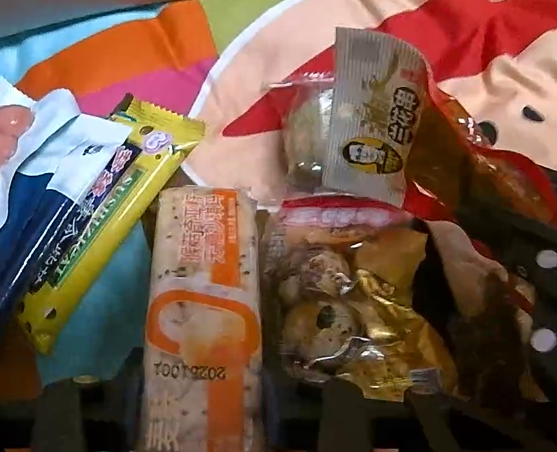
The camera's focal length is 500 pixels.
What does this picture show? Several packaged snacks lie on a brightly coloured, patterned cloth, with dark gripper parts at the edges of the view.
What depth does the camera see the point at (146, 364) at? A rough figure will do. 5 inches
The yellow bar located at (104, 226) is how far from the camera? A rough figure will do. 7 inches
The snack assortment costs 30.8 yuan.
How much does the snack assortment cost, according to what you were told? It costs 30.8 yuan.
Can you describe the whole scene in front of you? A collection of wrapped snacks is spread over a colourful cloth with red, orange, pink and blue areas. A wrapped bar with orange markings is at the front, a yellow packet and a blue-and-white one are on the left, and clear and golden packets are on the right. Dark parts of a gripper show along the bottom and right edges.
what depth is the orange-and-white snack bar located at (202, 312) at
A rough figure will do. 5 inches
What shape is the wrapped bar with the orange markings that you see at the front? It is a long rectangular bar.
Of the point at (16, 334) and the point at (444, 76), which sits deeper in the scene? the point at (444, 76)
